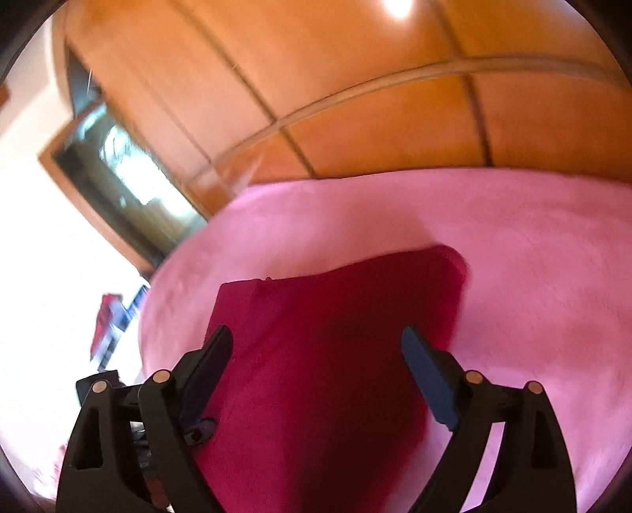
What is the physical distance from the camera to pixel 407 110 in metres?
0.31

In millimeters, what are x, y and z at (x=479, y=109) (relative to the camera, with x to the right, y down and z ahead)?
(240, -225, 235)

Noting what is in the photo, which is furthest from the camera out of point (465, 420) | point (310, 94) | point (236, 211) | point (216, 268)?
point (236, 211)

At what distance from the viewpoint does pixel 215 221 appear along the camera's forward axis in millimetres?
711

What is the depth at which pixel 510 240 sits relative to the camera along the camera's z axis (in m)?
0.20

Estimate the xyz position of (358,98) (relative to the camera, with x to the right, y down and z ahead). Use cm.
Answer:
(7.4, -27.9, 33.6)

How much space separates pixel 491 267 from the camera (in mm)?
194

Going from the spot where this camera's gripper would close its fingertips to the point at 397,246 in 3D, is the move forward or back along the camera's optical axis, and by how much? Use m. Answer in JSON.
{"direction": "forward", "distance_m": 0.150}

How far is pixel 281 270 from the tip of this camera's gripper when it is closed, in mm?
239

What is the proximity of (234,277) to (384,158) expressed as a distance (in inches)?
14.07

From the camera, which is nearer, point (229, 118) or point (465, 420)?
point (465, 420)

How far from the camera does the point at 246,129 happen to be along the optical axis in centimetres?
52.2

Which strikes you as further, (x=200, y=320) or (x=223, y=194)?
(x=223, y=194)

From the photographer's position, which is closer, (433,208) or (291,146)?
(433,208)

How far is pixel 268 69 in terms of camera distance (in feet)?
1.13

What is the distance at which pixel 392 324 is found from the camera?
0.18 metres

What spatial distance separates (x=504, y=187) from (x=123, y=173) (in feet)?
11.41

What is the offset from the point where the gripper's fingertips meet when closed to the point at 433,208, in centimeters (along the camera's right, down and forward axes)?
(15.7, -10.9, 15.8)

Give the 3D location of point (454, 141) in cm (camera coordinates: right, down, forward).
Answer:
(22.6, -19.8, 30.8)

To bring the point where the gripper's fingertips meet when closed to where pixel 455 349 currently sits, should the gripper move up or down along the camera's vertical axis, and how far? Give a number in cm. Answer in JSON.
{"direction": "down", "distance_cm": 3.5}

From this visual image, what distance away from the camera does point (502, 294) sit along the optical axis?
6.71 inches

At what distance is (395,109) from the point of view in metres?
0.32

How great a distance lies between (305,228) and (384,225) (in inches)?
5.62

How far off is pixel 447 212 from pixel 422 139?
0.529 feet

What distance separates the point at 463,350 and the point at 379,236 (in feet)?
0.60

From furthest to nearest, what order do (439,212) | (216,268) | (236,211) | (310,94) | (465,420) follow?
1. (236,211)
2. (216,268)
3. (310,94)
4. (439,212)
5. (465,420)

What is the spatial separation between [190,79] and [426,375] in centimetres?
71.8
